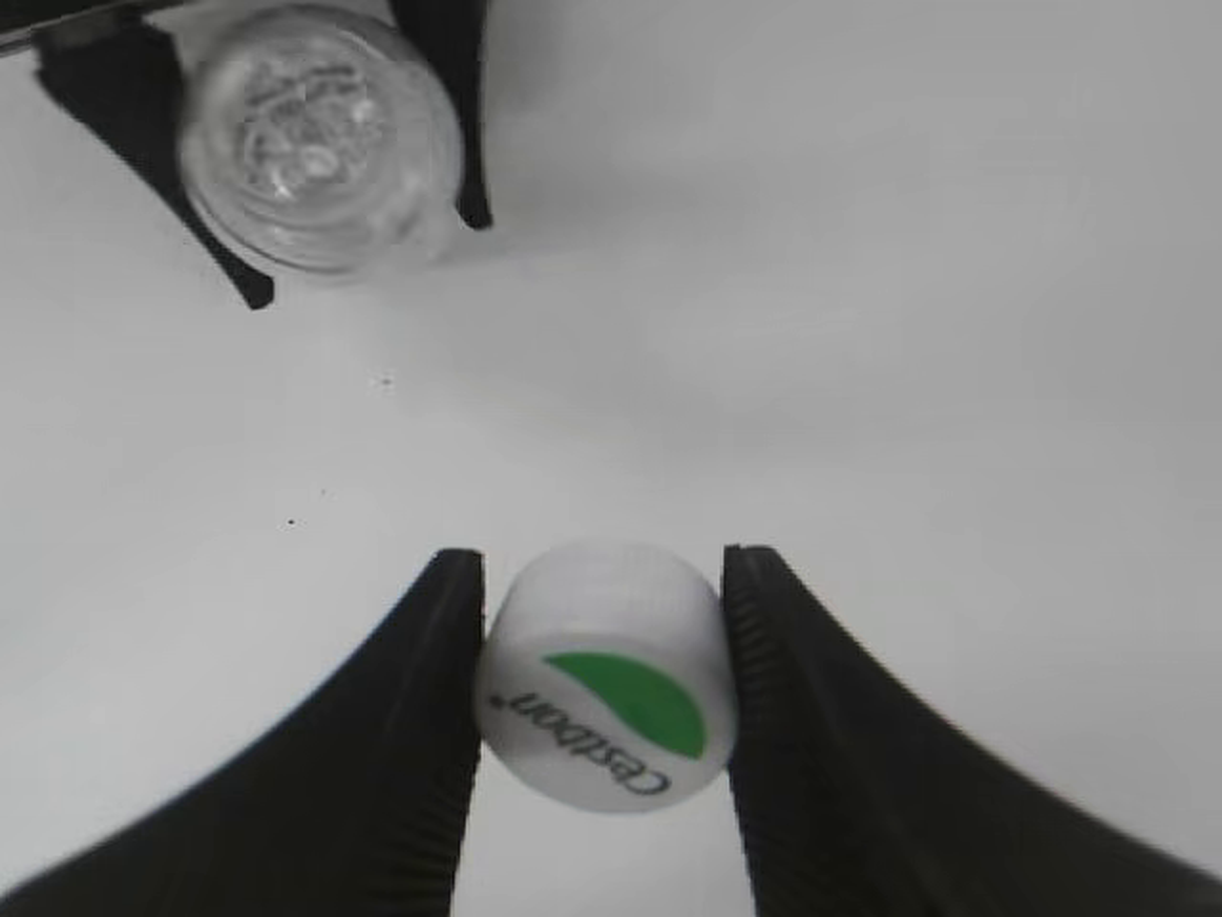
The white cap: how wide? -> 27 millimeters
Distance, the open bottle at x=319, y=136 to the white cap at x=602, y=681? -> 144 millimeters
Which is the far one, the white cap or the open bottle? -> The open bottle
